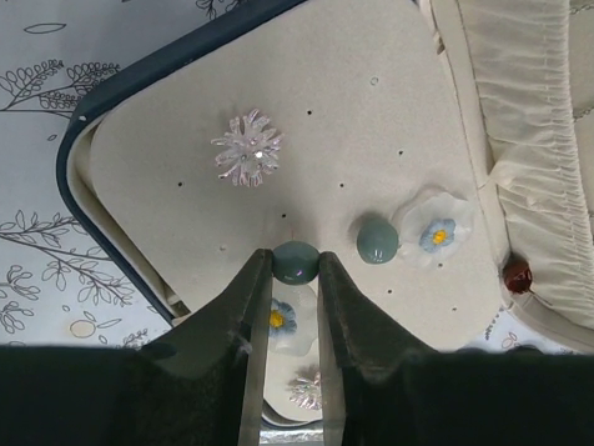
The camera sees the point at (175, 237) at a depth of 14.3 cm.
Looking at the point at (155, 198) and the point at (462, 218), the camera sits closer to the point at (155, 198).
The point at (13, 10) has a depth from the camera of 13.1 cm.
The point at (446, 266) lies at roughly 17.8 cm from the camera.
